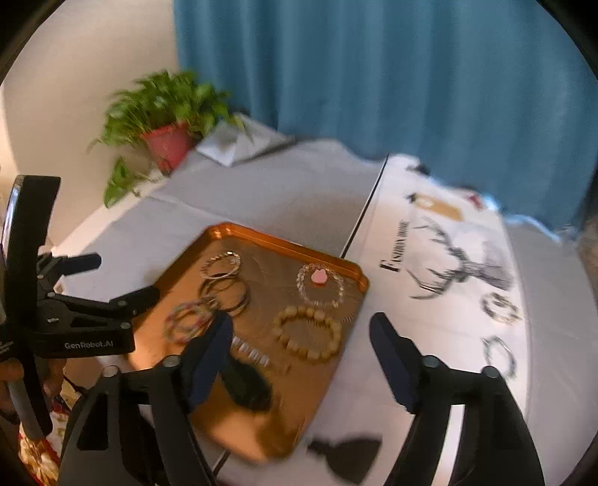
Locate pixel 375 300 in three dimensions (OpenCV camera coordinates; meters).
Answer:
(0.090, 0.057, 0.261)

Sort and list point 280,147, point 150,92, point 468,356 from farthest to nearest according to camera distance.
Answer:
point 280,147
point 150,92
point 468,356

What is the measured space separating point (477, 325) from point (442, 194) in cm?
33.4

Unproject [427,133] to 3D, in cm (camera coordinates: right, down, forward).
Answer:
(30.8, -28.8, 44.0)

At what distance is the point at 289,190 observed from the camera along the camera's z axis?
446 mm

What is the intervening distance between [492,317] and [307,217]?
1.087 feet

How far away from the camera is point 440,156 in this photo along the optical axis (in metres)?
0.42

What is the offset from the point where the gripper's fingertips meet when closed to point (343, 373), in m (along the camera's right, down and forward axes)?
(0.041, 0.082, 0.073)

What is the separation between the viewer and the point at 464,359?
0.19m

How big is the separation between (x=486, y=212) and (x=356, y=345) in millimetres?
452

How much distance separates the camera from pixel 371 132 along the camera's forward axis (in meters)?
0.48

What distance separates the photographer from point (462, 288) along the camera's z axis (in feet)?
0.86

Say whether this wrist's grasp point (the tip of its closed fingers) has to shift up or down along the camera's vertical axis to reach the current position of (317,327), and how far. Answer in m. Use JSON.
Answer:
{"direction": "down", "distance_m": 0.044}

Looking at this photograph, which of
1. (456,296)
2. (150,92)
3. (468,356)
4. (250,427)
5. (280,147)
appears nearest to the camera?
(250,427)

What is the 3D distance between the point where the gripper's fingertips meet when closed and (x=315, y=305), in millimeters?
134

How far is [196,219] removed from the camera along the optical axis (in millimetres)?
390

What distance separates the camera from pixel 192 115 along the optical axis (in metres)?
0.43

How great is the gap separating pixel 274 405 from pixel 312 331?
0.293 feet

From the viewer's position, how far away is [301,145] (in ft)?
2.06

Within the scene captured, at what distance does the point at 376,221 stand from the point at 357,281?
0.14 metres

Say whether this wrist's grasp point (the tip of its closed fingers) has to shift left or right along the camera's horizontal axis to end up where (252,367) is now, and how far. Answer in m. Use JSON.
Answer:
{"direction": "left", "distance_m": 0.047}

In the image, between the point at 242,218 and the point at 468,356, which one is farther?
the point at 242,218

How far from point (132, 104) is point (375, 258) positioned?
589 millimetres

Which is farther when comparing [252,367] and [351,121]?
[351,121]

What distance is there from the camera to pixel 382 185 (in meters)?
0.46

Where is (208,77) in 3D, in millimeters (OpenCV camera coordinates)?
(-276, -530, 506)

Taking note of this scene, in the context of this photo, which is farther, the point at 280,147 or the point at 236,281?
the point at 280,147
